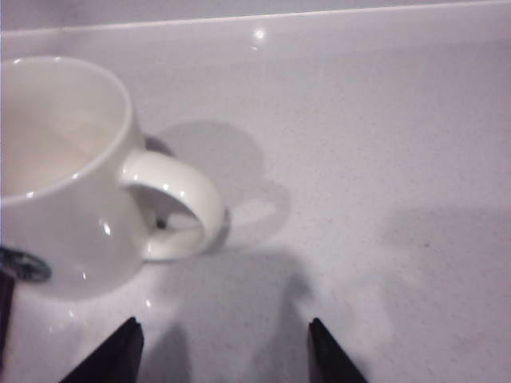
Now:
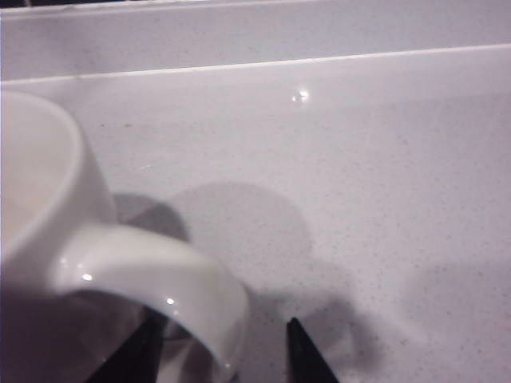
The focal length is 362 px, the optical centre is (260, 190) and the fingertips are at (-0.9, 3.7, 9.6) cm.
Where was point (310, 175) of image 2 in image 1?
[270, 116]
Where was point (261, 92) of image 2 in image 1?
[228, 45]
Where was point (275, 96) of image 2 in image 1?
[239, 48]
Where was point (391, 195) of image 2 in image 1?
[330, 131]
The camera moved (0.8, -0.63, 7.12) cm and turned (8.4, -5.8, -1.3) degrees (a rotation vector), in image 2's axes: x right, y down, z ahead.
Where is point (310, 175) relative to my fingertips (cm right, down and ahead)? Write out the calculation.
Match in image 1: (270, 116)
Lens distortion: small
With the camera's turn undone = (270, 116) rotated by (-8.4, 5.8, 1.3) degrees = (307, 170)
Disparity in y = 170 - 175 = -5 px, too small to triangulate
Depth by eye ≈ 21.9 cm
Right of the camera = (x - centre x) × depth / focal length = (310 - 260) × 21.9 / 362 = 3.0 cm
Down from the camera = (y - centre y) × depth / focal length = (175 - 190) × 21.9 / 362 = -0.9 cm
From the fingertips = (right, down, depth) - fingertips = (3.0, -0.9, 21.9) - (-0.9, 3.7, 9.6) = (3.9, -4.6, 12.3) cm
Between the fingers? no
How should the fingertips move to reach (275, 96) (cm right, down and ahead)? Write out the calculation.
Match in image 1: (239, 48)
Lens distortion: small, but there's too little parallax to triangulate reliably
Depth by eye ≈ 29.1 cm
Right of the camera = (x - centre x) × depth / focal length = (275 - 260) × 29.1 / 362 = 1.2 cm
Down from the camera = (y - centre y) × depth / focal length = (96 - 190) × 29.1 / 362 = -7.6 cm
From the fingertips = (right, down, depth) - fingertips = (1.2, -7.6, 29.1) - (-0.9, 3.7, 9.6) = (2.1, -11.3, 19.5) cm
Between the fingers? no
